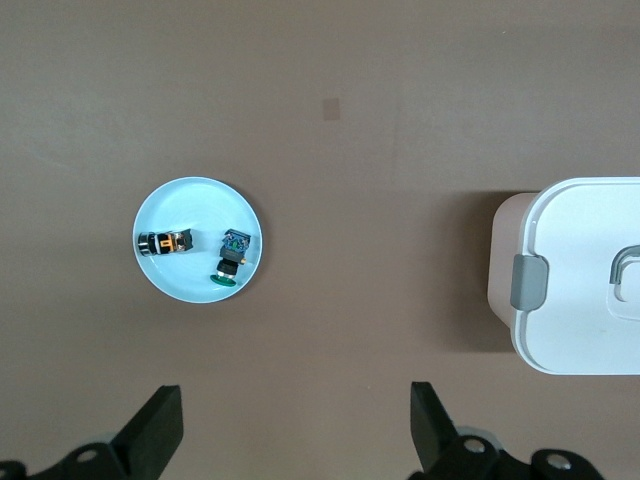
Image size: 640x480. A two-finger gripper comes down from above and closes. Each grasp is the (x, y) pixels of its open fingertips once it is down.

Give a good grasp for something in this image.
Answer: [[183, 215], [191, 261]]

